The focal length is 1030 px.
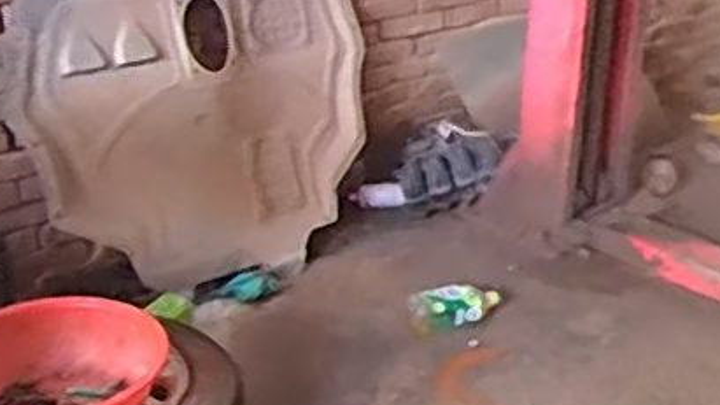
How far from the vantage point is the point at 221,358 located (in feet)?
6.205

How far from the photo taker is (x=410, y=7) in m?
2.928

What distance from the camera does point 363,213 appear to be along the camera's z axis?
2.753 metres

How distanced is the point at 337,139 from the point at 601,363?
0.928m

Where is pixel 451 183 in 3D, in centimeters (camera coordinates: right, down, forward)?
(24.9, -5.2, 280.3)

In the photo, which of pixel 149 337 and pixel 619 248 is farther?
pixel 619 248

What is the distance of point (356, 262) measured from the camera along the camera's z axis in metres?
2.570

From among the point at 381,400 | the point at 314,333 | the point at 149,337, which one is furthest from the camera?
the point at 314,333

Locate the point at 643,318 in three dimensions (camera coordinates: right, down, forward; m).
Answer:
(0.655, 0.267, 2.353)

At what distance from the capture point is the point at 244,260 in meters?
2.411

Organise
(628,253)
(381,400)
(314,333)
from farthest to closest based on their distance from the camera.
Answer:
1. (628,253)
2. (314,333)
3. (381,400)

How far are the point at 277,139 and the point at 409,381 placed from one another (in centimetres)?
72.9

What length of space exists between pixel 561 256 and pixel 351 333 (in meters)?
0.660

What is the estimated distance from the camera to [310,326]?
2.276m

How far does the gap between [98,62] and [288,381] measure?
794 mm

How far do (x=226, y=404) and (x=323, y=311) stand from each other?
598mm

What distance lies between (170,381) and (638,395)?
93.5 cm

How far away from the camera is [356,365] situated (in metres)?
2.150

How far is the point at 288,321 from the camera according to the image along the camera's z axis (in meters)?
2.308

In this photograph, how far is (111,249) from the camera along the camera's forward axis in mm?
2321

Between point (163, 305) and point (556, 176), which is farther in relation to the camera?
point (556, 176)

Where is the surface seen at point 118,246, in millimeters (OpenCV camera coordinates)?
(-543, 99, 2317)

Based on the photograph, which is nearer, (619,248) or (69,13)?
(69,13)
